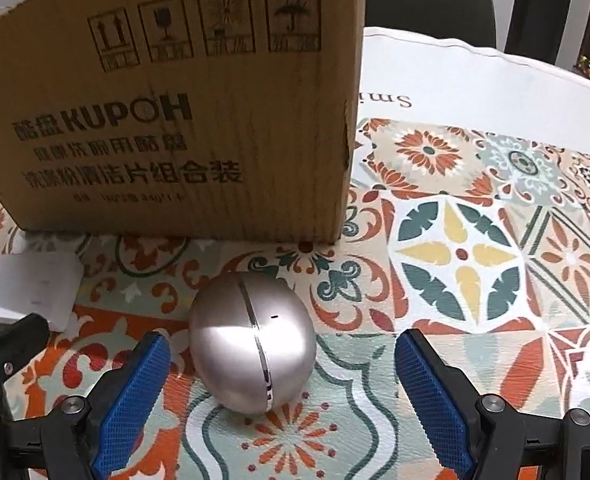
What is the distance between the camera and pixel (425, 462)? I'd say 11.1 centimeters.
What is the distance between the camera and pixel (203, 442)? I'd say 12.0 centimeters.
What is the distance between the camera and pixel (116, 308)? I'd say 16.0 centimeters.
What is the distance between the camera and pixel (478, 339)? I'd say 14.5 centimeters.
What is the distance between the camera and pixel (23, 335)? I'd say 10.3 centimeters.
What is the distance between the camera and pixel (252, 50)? I'd say 9.8 centimeters.
